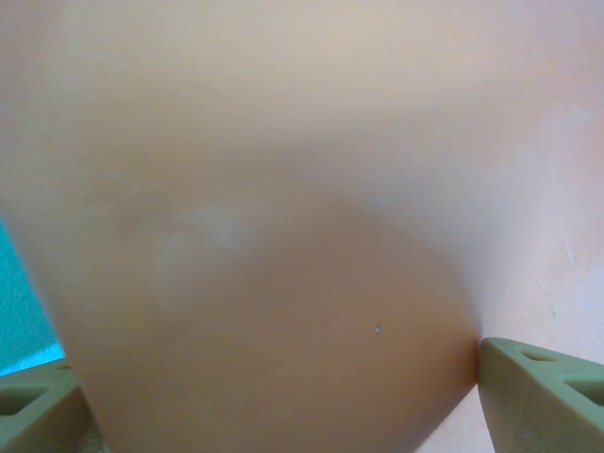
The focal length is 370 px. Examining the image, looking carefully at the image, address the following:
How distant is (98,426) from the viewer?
0.08 m

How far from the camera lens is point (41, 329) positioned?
0.329 ft

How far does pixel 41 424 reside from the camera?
63 mm

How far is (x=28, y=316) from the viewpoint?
99mm

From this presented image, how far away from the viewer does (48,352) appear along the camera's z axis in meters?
0.10

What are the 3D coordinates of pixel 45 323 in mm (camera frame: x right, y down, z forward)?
(-70, 27, 100)

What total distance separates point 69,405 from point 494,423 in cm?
9.3

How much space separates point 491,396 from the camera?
0.09 meters

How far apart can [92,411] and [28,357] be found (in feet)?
0.12

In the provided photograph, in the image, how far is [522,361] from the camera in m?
0.08

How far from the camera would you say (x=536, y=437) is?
0.07 m

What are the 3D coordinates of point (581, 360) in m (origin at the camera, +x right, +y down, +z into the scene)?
(0.059, 0.029, 0.076)

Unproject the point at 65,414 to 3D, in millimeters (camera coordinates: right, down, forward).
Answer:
(-44, 36, 69)

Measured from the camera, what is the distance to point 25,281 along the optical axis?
0.10 m
